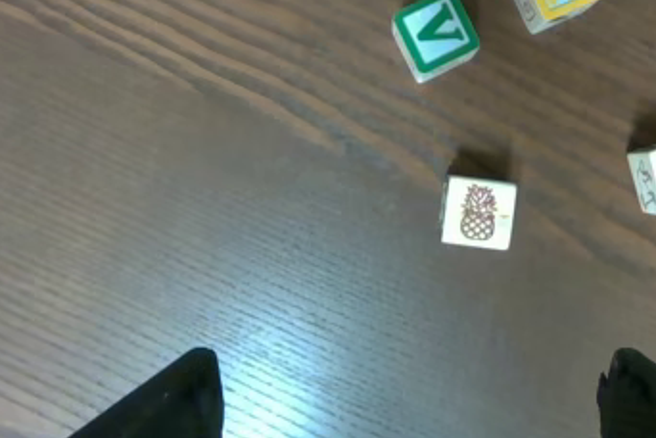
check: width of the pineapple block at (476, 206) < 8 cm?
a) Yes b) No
a
